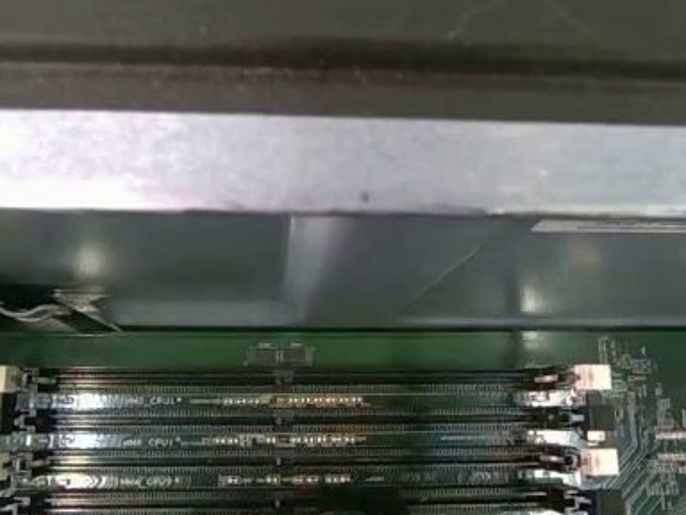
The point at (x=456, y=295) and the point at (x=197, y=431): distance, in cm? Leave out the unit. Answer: 8.1
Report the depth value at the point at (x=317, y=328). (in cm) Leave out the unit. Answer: 19.3
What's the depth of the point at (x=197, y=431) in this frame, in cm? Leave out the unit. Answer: 18.6
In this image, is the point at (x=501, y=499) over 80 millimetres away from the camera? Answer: Yes
